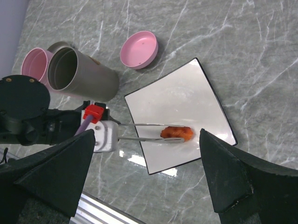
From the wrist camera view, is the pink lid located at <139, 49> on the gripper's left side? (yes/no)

yes

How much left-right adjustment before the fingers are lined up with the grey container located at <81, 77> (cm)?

15.8 cm to the left to line up with the grey container located at <81, 77>.

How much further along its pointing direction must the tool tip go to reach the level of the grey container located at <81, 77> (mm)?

Still 241 mm.

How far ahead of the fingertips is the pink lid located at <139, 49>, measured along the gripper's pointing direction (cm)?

It's 38.5 cm.

